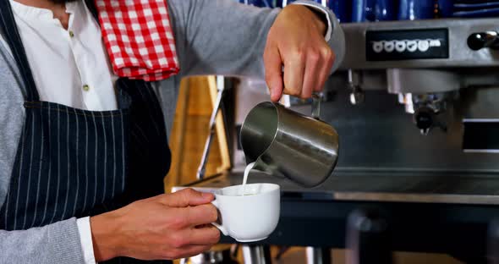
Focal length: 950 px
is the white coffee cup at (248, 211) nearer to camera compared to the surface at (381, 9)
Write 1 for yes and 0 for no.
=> 1
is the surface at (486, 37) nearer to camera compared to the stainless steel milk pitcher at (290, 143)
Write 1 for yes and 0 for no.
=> 0
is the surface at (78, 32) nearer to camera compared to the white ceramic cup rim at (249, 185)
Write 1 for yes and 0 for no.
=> 0
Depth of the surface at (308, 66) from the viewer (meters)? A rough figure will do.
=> 1.3 m, roughly.
